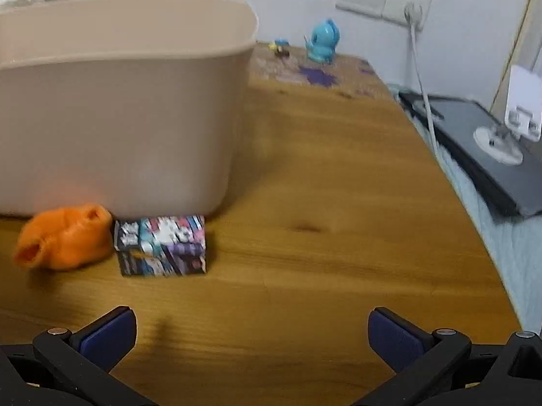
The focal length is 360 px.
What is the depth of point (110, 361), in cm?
10.3
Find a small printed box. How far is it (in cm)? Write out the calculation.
Pixel: (163, 245)
Edges: (114, 247), (205, 245)
Apparent size = √((205 - 114)² + (247 - 245)²) = 91 px
Real size ≈ 5.1 cm
Depth = focal length × real size / apparent size = 360 × 5.1 / 91 = 20.2 cm
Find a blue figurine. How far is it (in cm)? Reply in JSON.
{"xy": [325, 37], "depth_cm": 50.7}
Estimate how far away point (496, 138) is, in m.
0.503
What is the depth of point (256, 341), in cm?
18.4
